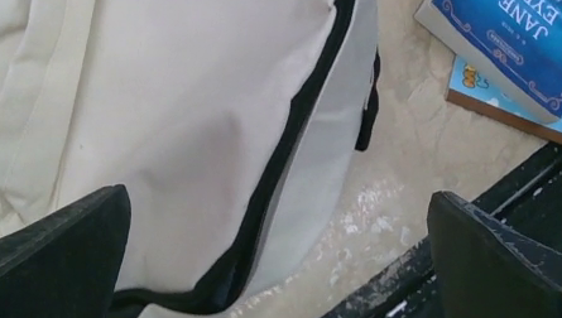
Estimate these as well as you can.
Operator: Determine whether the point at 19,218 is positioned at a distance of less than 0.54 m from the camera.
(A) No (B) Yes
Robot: (B) Yes
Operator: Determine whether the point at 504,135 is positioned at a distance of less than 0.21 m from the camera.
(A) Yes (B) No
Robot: (B) No
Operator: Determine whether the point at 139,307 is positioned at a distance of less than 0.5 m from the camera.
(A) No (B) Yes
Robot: (B) Yes
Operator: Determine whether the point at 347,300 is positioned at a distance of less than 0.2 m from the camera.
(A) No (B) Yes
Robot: (A) No
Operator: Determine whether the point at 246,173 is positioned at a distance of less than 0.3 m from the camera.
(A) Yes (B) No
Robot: (A) Yes
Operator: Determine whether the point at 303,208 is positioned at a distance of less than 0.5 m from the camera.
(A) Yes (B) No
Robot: (A) Yes
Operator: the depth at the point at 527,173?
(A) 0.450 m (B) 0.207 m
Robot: (A) 0.450 m
